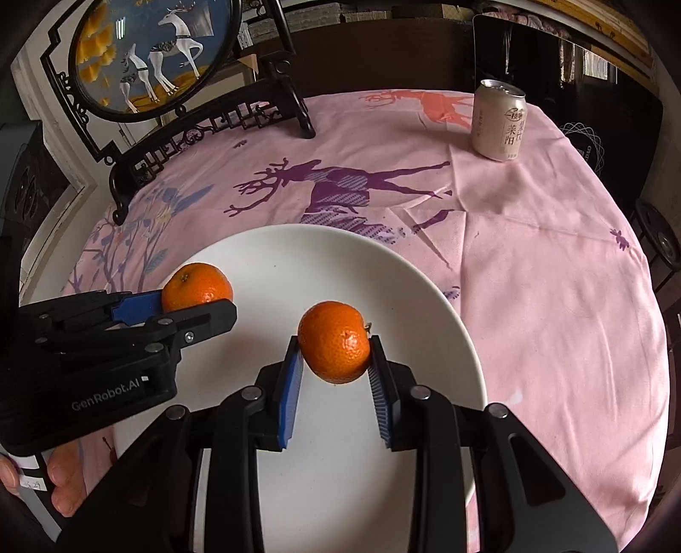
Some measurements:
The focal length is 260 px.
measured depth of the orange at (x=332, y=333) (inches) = 4.0
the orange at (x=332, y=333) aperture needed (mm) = 29
